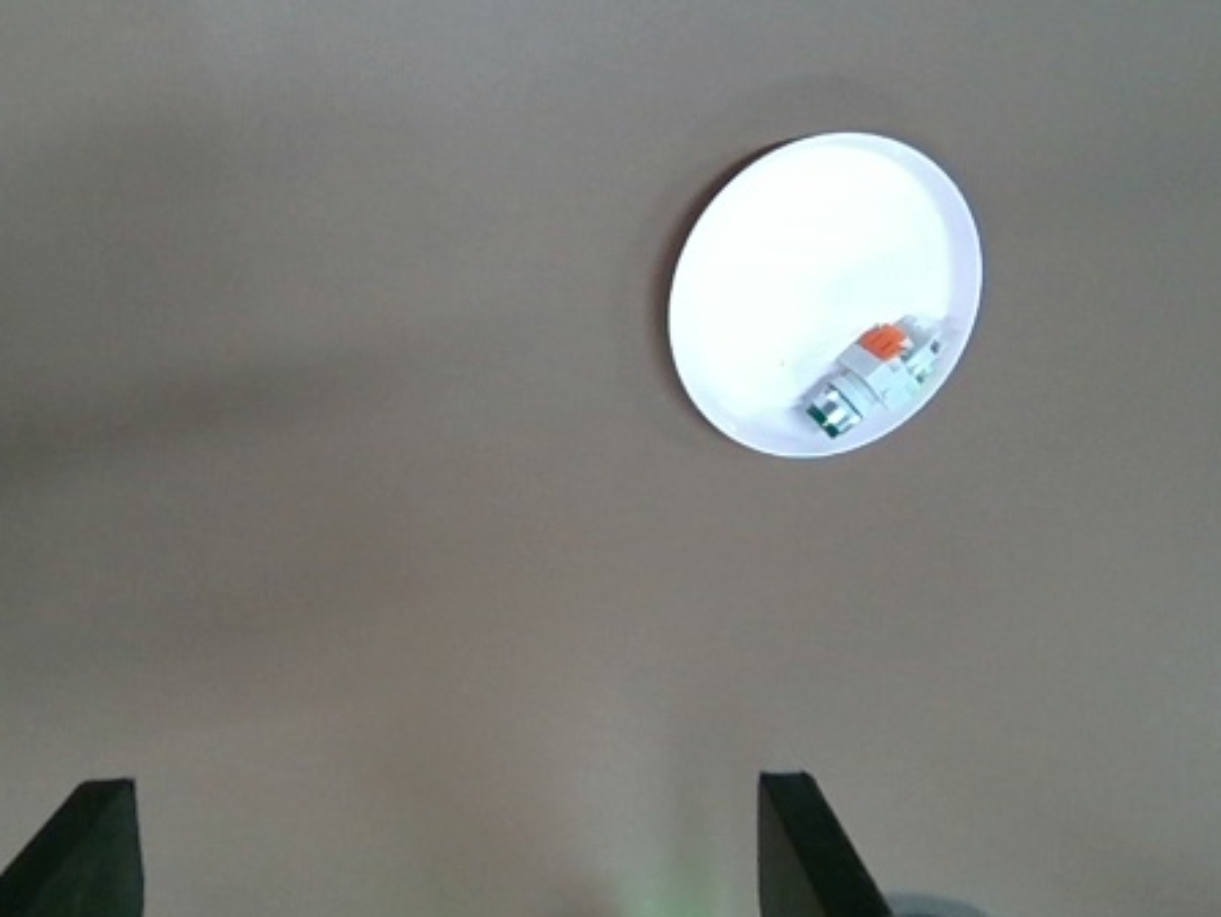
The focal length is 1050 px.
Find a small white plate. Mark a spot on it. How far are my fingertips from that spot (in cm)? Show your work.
Where the fingertips would meet: pixel (449, 795), depth ≈ 16.4 cm
Small white plate: pixel (842, 234), depth ≈ 58.5 cm
Ahead = object depth − fingertip depth = 58.5 − 16.4 = 42.1 cm
Right of the fingertips ≈ 19.1 cm
Down from the fingertips ≈ -16.0 cm
Distance = √(ahead² + right² + down²) = √(42.1² + 19.1² + (-16.0)²) = 48.9 cm
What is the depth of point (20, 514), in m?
0.56
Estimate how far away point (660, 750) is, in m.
0.69
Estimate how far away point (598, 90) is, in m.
0.54
